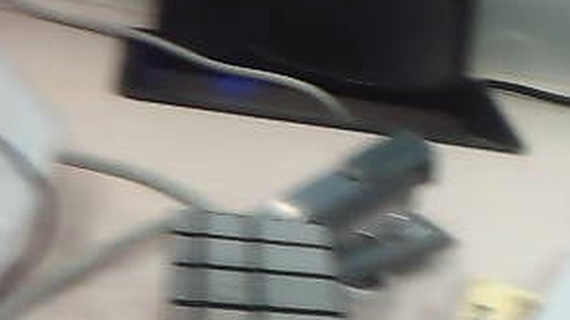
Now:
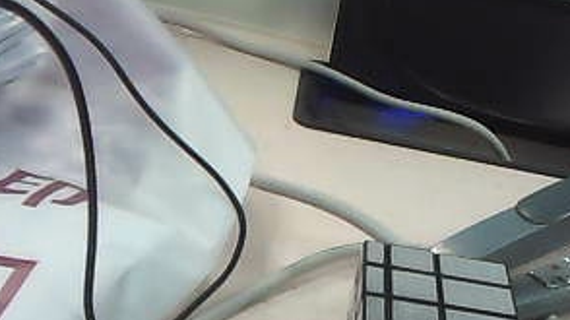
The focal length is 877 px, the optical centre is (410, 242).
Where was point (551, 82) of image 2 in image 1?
[386, 41]
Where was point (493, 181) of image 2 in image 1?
[329, 143]
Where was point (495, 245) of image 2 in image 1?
[320, 206]
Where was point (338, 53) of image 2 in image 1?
[161, 19]
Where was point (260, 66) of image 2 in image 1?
[76, 36]
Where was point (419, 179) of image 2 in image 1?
[251, 145]
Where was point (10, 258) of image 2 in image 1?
out of view
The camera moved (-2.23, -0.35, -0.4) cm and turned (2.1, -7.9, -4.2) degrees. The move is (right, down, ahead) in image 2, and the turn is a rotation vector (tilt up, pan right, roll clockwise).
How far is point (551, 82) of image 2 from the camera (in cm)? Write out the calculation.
In image 1: (386, 41)
Lens distortion: small
Without the rotation = (386, 41) rotated by (-2.1, 7.9, 4.2) degrees = (521, 77)
Shift in x = 521 − 551 = -30 px
Pixels from centre = 521 − 410 = 111 px
Depth = (focal length × move right − pixels from centre × move ahead) / shift = (877 × (-2.23) − 111 × (-0.4)) / (-30) = (-1955.71 − (-44.4)) / (-30) = -1911.31 / (-30) = 63.7 cm
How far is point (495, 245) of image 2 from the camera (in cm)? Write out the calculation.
In image 1: (320, 206)
Lens distortion: small
Without the rotation = (320, 206) rotated by (-2.1, 7.9, 4.2) degrees = (443, 236)
Shift in x = 443 − 495 = -52 px
Pixels from centre = 443 − 410 = 33 px
Depth = (focal length × move right − pixels from centre × move ahead) / shift = (877 × (-2.23) − 33 × (-0.4)) / (-52) = (-1955.71 − (-13.2)) / (-52) = -1942.51 / (-52) = 37.4 cm
